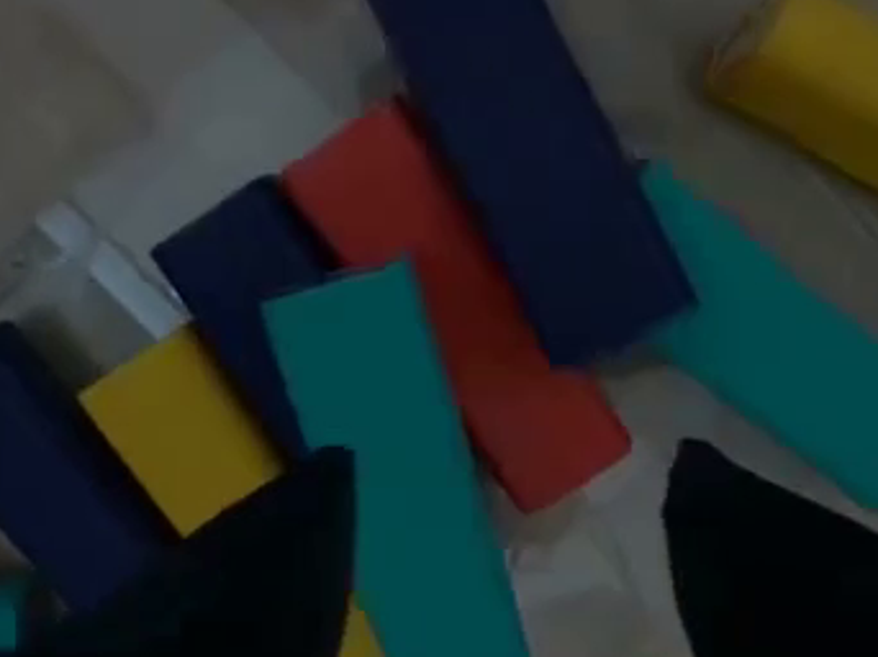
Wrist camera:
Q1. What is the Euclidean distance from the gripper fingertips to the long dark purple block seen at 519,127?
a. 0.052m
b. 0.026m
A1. a

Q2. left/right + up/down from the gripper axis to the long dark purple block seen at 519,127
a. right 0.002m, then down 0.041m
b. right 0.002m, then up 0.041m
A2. b

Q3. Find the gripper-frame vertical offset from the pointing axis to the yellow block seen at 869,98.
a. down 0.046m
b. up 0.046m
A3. b

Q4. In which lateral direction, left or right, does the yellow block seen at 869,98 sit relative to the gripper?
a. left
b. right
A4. b

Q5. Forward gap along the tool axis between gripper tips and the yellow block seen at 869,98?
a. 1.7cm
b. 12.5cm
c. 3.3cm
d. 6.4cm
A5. c

